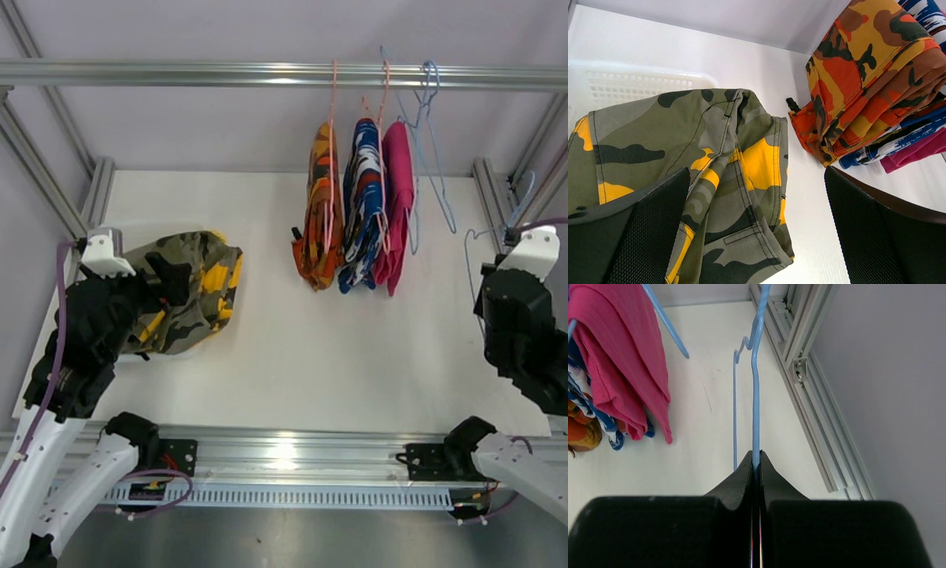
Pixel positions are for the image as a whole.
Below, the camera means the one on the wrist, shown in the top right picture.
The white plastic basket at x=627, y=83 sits 34.8 centimetres from the gripper's fingertips.
